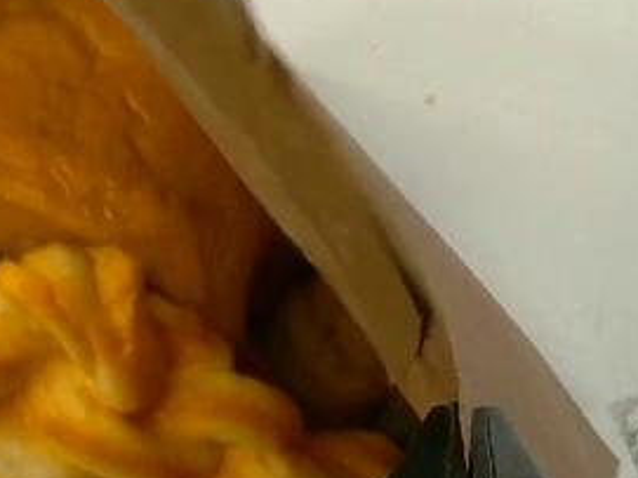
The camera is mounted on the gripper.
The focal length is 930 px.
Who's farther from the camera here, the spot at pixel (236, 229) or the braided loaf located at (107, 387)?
The spot at pixel (236, 229).
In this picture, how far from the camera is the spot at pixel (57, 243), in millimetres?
Approximately 246mm.
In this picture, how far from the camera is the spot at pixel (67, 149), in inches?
Approximately 10.0in.
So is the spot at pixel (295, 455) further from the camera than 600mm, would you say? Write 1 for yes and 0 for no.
0
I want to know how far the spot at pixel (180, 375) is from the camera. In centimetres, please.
Approximately 25.2cm.
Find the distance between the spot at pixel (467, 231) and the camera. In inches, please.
Approximately 18.0in.
